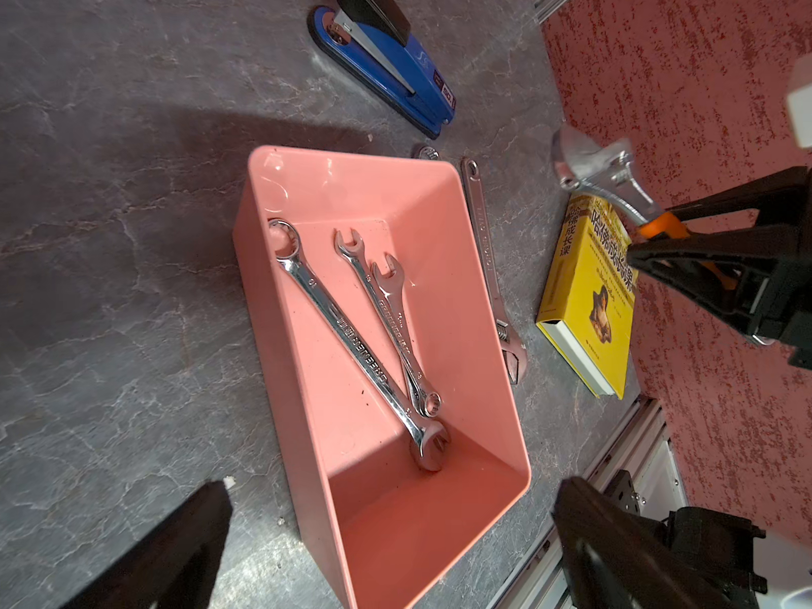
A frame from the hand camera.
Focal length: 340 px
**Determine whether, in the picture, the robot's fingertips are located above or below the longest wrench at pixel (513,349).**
The robot's fingertips appear below the longest wrench at pixel (513,349) in the picture.

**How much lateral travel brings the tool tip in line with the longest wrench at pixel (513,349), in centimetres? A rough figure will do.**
Estimate: 14 centimetres right.

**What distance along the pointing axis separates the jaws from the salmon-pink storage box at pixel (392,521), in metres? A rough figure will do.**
0.09 metres.

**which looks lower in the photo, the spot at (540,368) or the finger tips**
In the photo, the finger tips appear lower than the spot at (540,368).

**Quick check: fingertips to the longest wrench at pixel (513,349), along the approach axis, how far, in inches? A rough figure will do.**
Around 10 inches to go.

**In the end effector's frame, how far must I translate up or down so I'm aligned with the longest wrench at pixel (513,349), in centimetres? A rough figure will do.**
It's 13 centimetres down.

